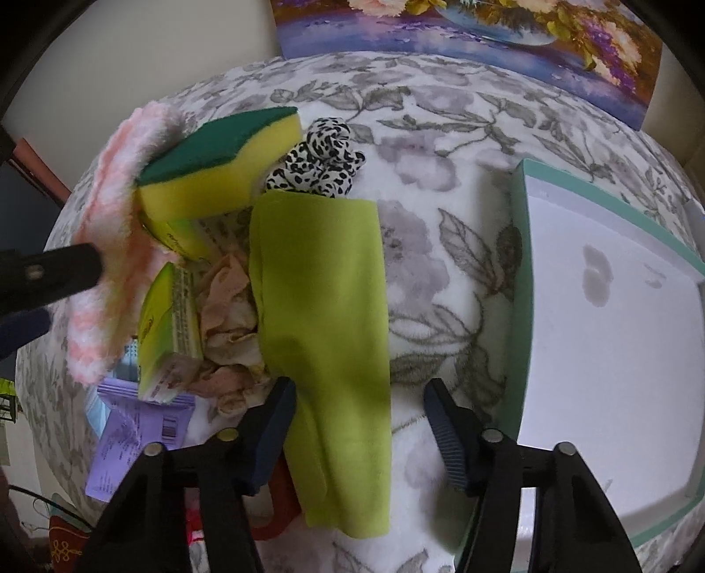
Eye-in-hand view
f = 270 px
<question>How far does the teal tray at (521, 308) lie from the point of view of this shot?
1: 6.6 cm
2: 11.5 cm</question>
<answer>2</answer>
<question>what is distance of the bare floral cover at (419, 132) to the camera
1: 8.1 cm
2: 17.4 cm</question>
<answer>2</answer>
<question>What's the distance to the yellow sponge at (220, 176) from the camera position?
1: 6.0 cm
2: 9.7 cm</question>
<answer>2</answer>
<question>depth of the green cloth at (326, 318)
1: 23.4 cm
2: 11.4 cm
3: 8.0 cm
4: 16.3 cm</question>
<answer>2</answer>
<question>Depth reading at the surface at (287, 187)?
1: 25.4 cm
2: 6.3 cm
3: 12.7 cm</question>
<answer>3</answer>
<question>The surface at (425, 475) vs the surface at (508, 247): is the first one nearer the camera?
1: No
2: Yes</question>
<answer>2</answer>
<question>In three-dimensional space, how far apart are the teal tray at (521, 308) and the yellow sponge at (220, 176)?
1: 29.4 cm
2: 15.3 cm</question>
<answer>2</answer>
